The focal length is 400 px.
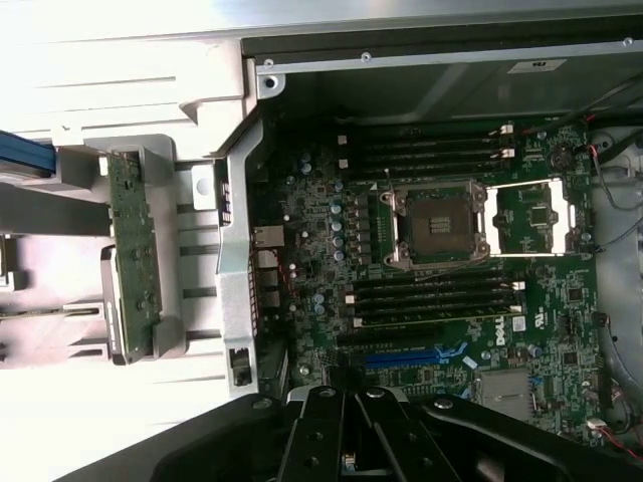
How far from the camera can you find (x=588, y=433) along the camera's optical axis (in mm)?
365

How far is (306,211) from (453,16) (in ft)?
0.76

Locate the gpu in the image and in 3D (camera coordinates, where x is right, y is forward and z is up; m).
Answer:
(133, 251), at (-0.146, 0.307, -0.004)

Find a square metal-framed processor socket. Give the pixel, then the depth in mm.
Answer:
[437,226], 353 mm

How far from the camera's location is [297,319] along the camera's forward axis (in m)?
0.35

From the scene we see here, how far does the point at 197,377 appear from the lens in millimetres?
373

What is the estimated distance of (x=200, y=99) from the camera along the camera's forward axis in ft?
0.66

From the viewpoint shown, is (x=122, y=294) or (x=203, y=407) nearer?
(x=122, y=294)

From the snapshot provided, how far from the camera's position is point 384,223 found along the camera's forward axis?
1.158 feet

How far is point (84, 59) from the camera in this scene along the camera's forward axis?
0.36m

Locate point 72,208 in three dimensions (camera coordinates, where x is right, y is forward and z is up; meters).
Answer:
(-0.194, 0.307, 0.029)

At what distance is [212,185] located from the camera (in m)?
0.22

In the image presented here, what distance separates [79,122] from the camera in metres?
0.37

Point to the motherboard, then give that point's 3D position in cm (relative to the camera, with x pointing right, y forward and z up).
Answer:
(322, 241), at (0.1, 35.3, 0.4)

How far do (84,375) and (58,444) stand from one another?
0.07 m

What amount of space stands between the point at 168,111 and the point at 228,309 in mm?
246

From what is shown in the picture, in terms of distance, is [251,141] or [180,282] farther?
[180,282]

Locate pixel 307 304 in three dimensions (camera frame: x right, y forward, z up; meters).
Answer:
(-0.011, 0.354, -0.053)

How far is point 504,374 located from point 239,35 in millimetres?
396
